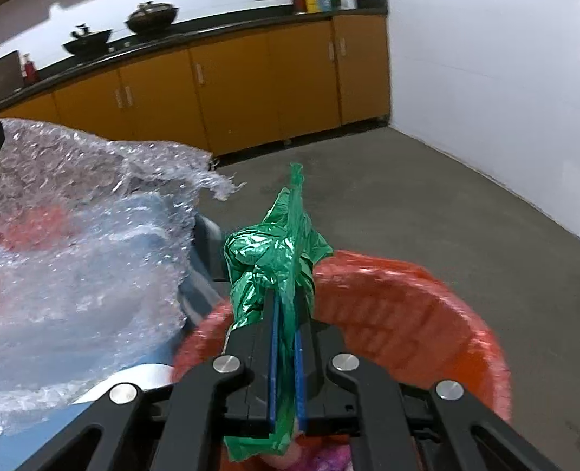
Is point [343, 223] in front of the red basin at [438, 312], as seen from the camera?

No.

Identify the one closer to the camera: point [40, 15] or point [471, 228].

Of point [40, 15] and point [471, 228], the shallower in depth is point [471, 228].

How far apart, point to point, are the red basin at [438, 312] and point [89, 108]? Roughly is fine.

The vector from the red basin at [438, 312] to point [89, 108] has a length of 174 cm.

